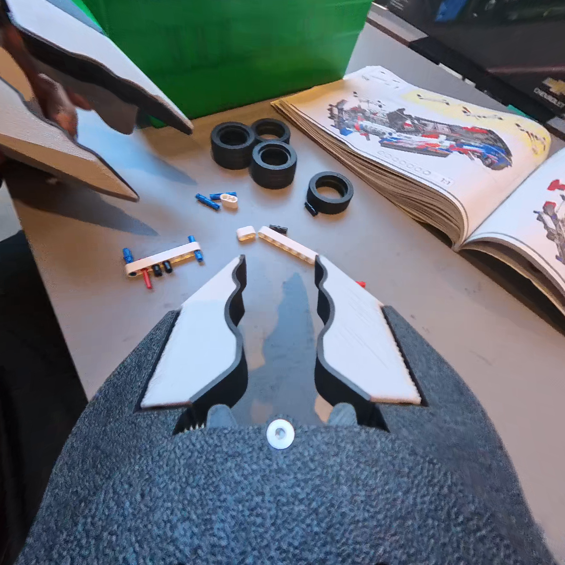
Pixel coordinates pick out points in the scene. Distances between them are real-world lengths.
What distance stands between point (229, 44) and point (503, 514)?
33.7 cm

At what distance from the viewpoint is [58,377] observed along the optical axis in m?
0.236

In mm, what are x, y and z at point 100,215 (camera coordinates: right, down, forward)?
(-154, -56, 201)

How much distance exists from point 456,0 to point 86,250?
25.03 inches

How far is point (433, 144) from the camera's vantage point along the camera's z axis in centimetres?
24.2

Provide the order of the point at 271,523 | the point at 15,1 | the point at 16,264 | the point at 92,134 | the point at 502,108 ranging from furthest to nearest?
1. the point at 502,108
2. the point at 16,264
3. the point at 92,134
4. the point at 15,1
5. the point at 271,523

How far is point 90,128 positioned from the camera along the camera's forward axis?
0.246m

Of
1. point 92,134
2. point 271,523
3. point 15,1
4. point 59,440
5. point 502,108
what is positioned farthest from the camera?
point 502,108

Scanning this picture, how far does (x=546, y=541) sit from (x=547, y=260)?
174 mm

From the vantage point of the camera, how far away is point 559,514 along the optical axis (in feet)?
0.453

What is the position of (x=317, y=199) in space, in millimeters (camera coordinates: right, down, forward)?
(32, -75, 213)

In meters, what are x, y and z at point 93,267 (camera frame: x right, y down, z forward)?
(-0.143, -0.011, 0.180)

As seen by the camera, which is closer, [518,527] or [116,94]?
[518,527]

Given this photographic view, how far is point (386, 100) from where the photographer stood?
0.959 feet

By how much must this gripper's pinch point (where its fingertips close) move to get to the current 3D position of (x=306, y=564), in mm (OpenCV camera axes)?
(4, 57, -116)

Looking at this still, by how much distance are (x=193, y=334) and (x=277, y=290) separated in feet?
0.352

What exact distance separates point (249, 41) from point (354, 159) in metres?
0.153

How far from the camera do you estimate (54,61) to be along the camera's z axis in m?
0.138

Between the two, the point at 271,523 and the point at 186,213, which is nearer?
the point at 271,523

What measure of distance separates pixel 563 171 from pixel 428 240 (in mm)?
143

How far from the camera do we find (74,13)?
0.137 m

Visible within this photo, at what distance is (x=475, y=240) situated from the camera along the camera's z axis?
197 millimetres

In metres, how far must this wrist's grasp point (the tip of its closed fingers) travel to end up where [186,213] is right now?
0.112

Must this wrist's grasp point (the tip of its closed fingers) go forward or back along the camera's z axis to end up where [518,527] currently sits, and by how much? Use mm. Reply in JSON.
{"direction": "back", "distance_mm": 110}

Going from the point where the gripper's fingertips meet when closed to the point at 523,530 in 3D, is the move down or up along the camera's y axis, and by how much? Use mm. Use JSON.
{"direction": "down", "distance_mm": 58}

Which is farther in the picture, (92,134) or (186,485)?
(92,134)

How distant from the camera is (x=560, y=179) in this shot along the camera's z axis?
0.711ft
